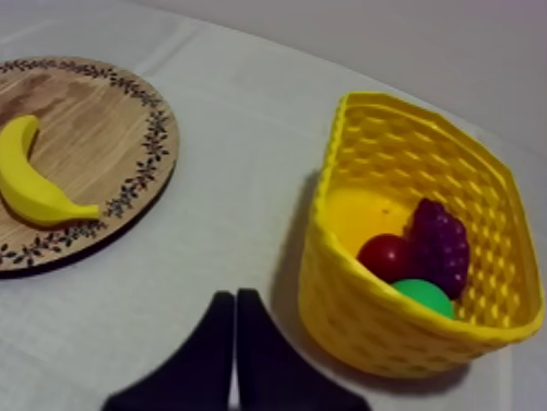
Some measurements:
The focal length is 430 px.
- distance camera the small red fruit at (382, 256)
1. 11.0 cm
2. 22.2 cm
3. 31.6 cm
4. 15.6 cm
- 3
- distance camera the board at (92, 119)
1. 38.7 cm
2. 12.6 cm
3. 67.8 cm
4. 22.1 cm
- 1
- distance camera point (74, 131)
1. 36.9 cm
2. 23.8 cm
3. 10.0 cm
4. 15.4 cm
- 1
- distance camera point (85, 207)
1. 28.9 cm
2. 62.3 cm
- 1
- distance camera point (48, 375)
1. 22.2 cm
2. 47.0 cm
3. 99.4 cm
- 1
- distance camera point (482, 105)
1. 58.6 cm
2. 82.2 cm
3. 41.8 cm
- 1
